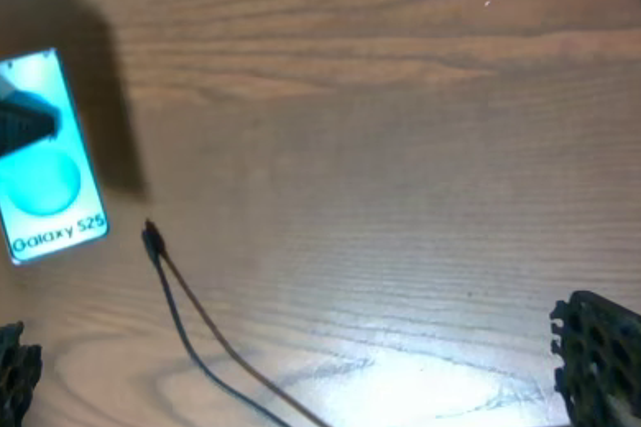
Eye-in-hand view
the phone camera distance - 378 millimetres
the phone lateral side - left
